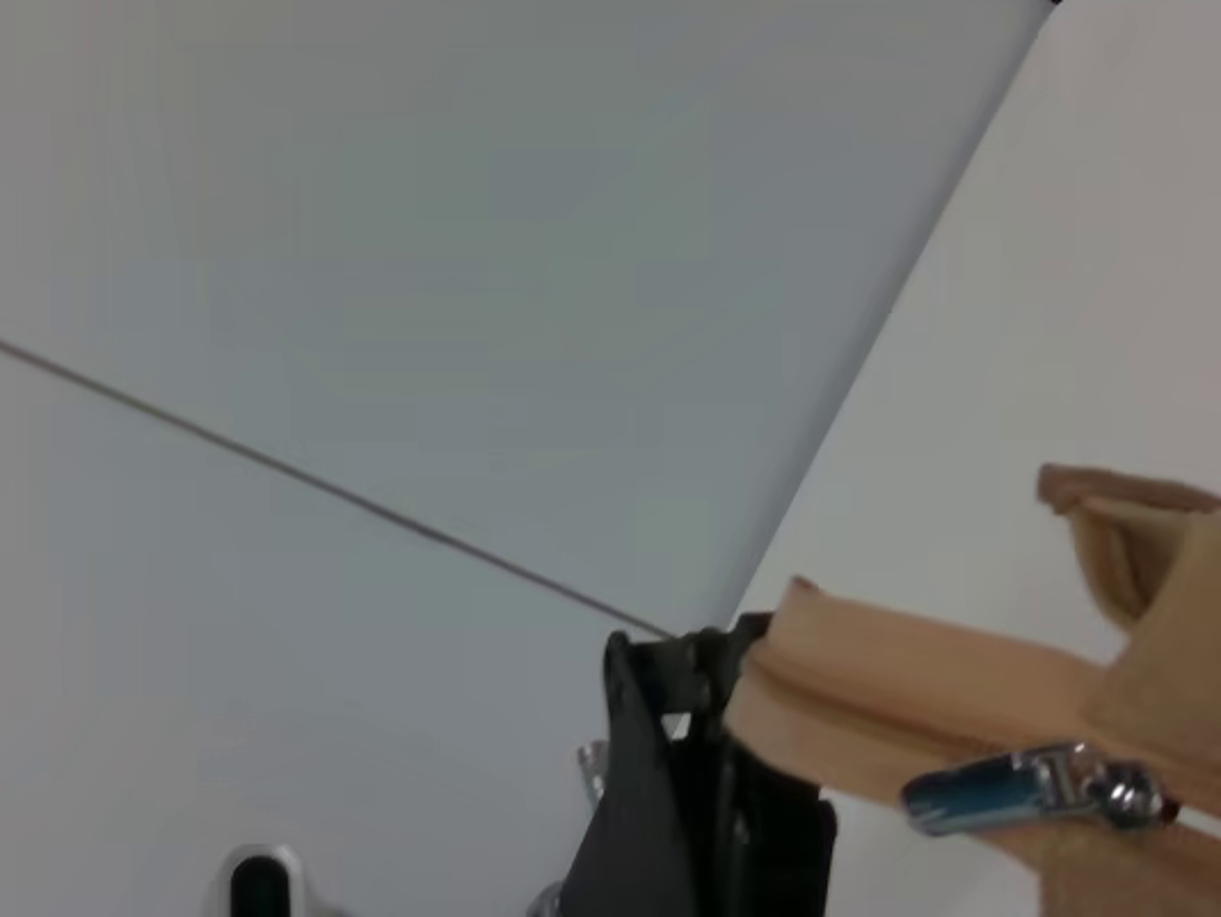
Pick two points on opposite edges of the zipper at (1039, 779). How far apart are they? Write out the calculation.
True size ≈ 1.2 cm
Edge pixels: (1039, 749), (1041, 820)
Apparent size = √((1041 − 1039)² + (820 − 749)²) = 71 px
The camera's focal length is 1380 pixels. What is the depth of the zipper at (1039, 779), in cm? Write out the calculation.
Distance = focal length × true size ÷ apparent size = 1380 × 1.2 ÷ 71 = 23.3 cm
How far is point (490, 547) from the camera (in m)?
0.741
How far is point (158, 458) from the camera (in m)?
0.690
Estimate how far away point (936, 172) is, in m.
0.755
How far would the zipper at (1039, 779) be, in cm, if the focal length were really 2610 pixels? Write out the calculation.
Distance = focal length × true size ÷ apparent size = 2610 × 1.2 ÷ 71 = 44.1 cm
